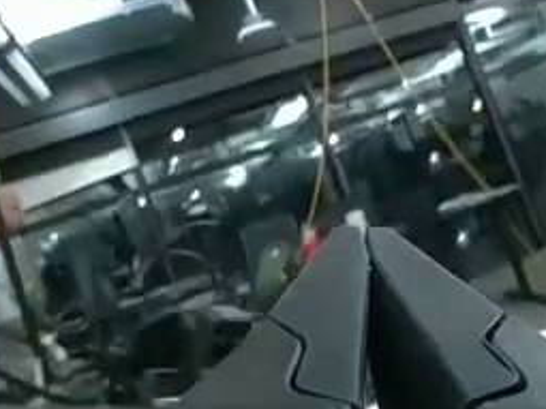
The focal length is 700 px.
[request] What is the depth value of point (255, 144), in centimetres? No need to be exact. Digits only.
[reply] 475
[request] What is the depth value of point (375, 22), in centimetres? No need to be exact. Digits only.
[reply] 471
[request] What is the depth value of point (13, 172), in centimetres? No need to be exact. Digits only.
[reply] 467
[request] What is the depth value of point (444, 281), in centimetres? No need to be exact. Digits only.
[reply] 8
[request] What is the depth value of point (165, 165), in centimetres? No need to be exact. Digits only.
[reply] 471
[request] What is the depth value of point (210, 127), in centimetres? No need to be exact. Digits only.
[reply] 474
